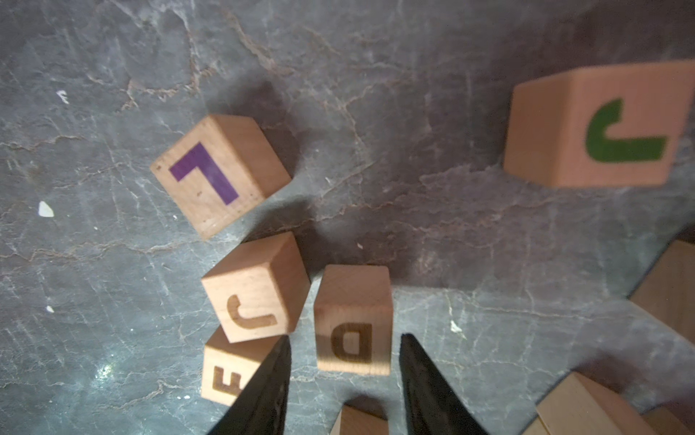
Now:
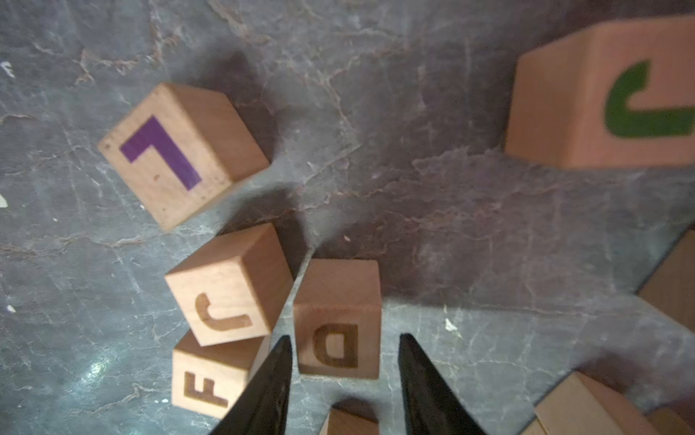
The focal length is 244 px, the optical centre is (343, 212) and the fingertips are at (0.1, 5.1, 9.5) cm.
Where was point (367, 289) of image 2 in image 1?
[379, 292]
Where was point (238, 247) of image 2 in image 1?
[265, 254]
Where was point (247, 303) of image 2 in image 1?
[273, 304]
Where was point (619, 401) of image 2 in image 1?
[616, 400]
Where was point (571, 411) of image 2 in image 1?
[571, 410]
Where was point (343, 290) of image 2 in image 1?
[358, 293]
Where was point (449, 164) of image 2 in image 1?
[453, 179]
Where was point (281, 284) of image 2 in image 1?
[301, 287]
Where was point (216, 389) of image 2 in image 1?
[242, 383]
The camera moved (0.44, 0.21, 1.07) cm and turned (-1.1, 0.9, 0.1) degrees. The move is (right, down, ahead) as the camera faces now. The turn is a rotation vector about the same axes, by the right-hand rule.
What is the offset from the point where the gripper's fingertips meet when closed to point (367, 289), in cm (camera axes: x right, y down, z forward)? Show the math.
Match in image 1: (379, 292)
Lens distortion: small
With the camera's turn undone = (379, 292) rotated by (1.1, -0.9, -0.1) degrees = (375, 287)
Shift in x = 375 − 367 = 8 px, too small to triangulate
Depth ≈ 8.8 cm
Right of the camera ≈ 0.9 cm
Down from the camera ≈ 2.6 cm
Offset = (right, down, depth) − fingertips = (0.9, 2.6, 8.8) − (0.1, 5.1, 9.5) = (0.8, -2.5, -0.7) cm
If I closed now, would that point be between the fingertips? no
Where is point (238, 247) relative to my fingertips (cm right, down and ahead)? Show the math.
Match in image 1: (265, 254)
Lens distortion: small
With the camera's turn undone = (265, 254) rotated by (1.1, -0.9, -0.1) degrees = (261, 250)
Shift in x = 261 − 238 = 23 px
Pixels from centre = 261 − 343 = -82 px
Depth = (focal length × move right − pixels from centre × move ahead) ÷ shift = (244 × 0.44 − (-82) × 1.07) ÷ 23 = (107.36 − (-87.74)) ÷ 23 = 195.1 ÷ 23 = 8.5 cm
Right of the camera = (x − centre x) × depth ÷ focal length = (238 − 343) × 8.5 ÷ 244 = -3.7 cm
Down from the camera = (y − centre y) × depth ÷ focal length = (247 − 212) × 8.5 ÷ 244 = 1.2 cm
Offset = (right, down, depth) − fingertips = (-3.7, 1.2, 8.5) − (0.1, 5.1, 9.5) = (-3.8, -3.9, -1.0) cm
If I closed now, would that point be between the fingertips? no
